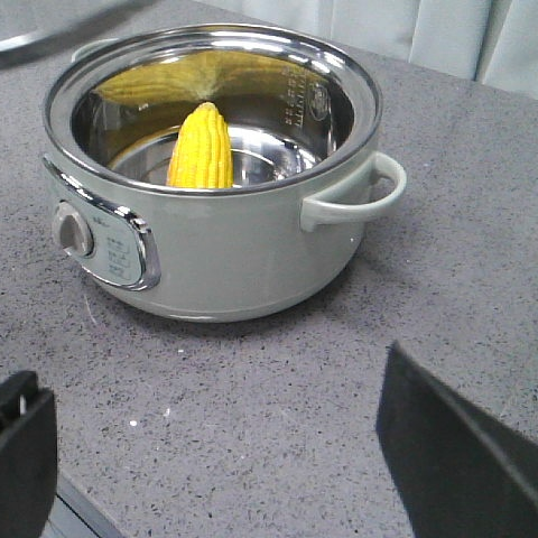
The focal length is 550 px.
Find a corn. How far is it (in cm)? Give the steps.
Position in the image: (200, 165)
Edges: (176, 145), (230, 145)
Size in pixels = 230 − 176 = 54 px
True size ≈ 4.3 cm
Depth = focal length × true size ÷ size in pixels = 550 × 4.3 ÷ 54 = 43.8 cm
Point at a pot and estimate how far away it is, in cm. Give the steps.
Position in the image: (240, 252)
Edges: (52, 194), (376, 151)
Size in pixels = √((376 − 52)² + (194 − 151)²) = 327 px
True size ≈ 21.6 cm
Depth = focal length × true size ÷ size in pixels = 550 × 21.6 ÷ 327 = 36.3 cm
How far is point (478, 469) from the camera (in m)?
0.08
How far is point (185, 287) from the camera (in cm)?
36.1
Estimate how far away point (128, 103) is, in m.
0.47
